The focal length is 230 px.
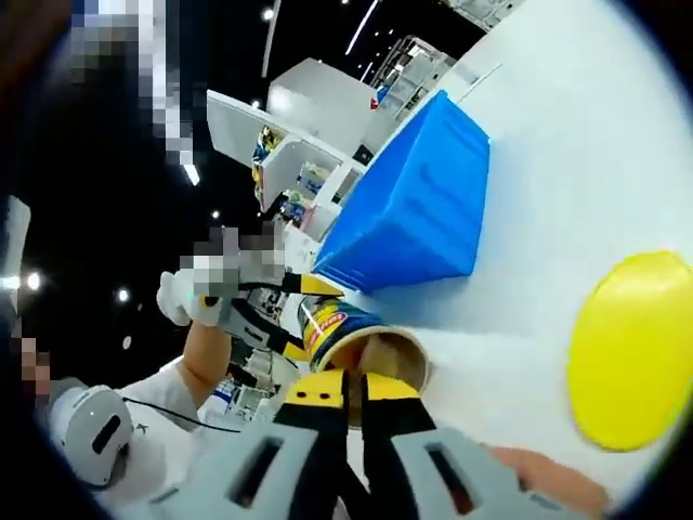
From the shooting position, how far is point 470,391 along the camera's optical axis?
0.095 m

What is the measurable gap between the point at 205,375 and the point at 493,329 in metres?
0.445

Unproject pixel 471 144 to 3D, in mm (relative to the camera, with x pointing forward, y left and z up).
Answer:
(158, -96, 99)

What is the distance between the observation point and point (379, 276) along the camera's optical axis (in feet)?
0.755

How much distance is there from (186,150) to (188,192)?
1.012 metres

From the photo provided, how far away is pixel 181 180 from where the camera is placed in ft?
7.030

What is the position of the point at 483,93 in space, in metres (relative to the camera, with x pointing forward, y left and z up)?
(0.219, -0.177, 0.235)

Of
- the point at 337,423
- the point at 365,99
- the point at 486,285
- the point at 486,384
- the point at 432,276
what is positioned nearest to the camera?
the point at 337,423

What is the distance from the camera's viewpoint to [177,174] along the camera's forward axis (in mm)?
2011

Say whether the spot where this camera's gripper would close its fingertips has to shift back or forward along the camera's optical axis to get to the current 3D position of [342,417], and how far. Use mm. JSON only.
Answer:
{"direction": "back", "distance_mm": 63}

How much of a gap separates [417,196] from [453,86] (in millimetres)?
483

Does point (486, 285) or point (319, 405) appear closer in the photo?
point (319, 405)

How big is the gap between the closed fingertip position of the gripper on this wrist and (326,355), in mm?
32

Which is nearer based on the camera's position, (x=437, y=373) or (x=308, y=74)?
(x=437, y=373)

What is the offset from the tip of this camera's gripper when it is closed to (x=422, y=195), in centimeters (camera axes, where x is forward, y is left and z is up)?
(0.0, -2.7, 9.4)

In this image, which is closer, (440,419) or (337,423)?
(337,423)

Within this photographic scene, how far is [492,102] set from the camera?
7.45 inches

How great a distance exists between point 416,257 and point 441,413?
0.102 m

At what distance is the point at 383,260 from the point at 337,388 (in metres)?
0.114

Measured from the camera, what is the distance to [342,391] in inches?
3.33

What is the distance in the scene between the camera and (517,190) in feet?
0.402

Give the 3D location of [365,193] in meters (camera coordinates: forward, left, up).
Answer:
(0.351, -0.012, 0.107)

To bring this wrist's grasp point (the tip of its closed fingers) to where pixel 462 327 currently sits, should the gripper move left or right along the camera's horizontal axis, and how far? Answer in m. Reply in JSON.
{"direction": "right", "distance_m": 0.054}

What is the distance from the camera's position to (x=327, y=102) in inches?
96.40

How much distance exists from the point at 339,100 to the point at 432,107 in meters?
3.076

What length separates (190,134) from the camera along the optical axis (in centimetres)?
154.4

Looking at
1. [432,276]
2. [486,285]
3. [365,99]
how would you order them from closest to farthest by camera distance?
[486,285], [432,276], [365,99]
